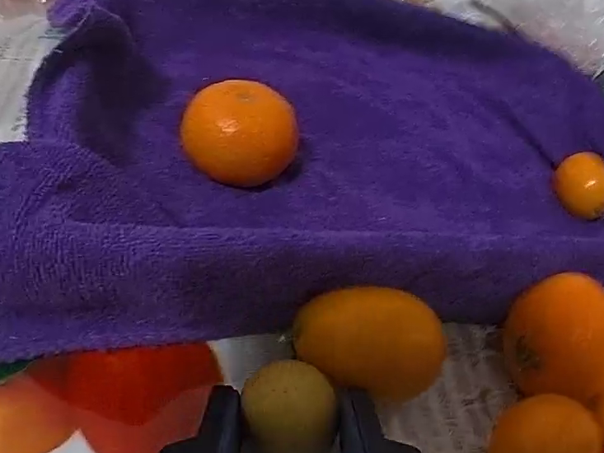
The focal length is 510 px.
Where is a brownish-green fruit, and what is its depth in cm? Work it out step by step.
Pixel: (289, 427)
Endpoints: (247, 424), (336, 402)
Size in pixels = √((336 − 247)² + (424 − 402)²) = 92 px
True size ≈ 2.1 cm
Distance from the camera = focal length × true size ÷ size in pixels = 510 × 2.1 ÷ 92 = 11.6 cm
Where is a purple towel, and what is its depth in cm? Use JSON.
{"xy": [380, 131], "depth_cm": 22.9}
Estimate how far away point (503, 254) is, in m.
0.14
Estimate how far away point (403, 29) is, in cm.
29.0
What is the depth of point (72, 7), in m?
0.18
